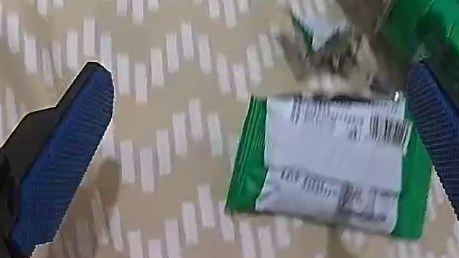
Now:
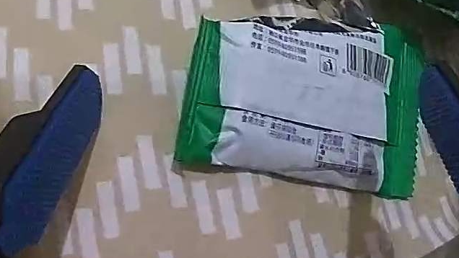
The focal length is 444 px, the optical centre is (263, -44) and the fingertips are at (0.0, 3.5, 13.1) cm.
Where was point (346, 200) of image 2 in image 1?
[363, 239]
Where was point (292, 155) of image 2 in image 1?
[320, 203]
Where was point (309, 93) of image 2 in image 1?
[336, 154]
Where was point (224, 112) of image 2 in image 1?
[267, 169]
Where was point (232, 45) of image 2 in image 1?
[275, 117]
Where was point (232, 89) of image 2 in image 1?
[274, 152]
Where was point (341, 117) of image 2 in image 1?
[362, 173]
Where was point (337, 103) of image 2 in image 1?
[359, 162]
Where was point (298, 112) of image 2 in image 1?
[326, 170]
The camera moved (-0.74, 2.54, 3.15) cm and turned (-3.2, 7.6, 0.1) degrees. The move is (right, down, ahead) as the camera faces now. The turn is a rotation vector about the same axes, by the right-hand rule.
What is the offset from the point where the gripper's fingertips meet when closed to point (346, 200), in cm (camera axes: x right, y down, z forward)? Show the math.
Match in image 1: (363, 239)
Lens distortion: too large to triangulate
Estimated depth ≈ 13.1 cm
Right of the camera ≈ 2.8 cm
Down from the camera ≈ 8.2 cm
From the fingertips = (right, down, depth) - fingertips = (2.8, 8.2, 13.1) - (0.0, 3.5, 13.1) = (2.8, 4.7, 0.0) cm
Between the fingers? no
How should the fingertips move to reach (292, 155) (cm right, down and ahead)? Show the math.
Match in image 1: (320, 203)
Lens distortion: too large to triangulate
Estimated depth ≈ 12.6 cm
Right of the camera ≈ 0.9 cm
Down from the camera ≈ 6.1 cm
From the fingertips = (right, down, depth) - fingertips = (0.9, 6.1, 12.6) - (0.0, 3.5, 13.1) = (0.9, 2.6, -0.5) cm
Between the fingers? no
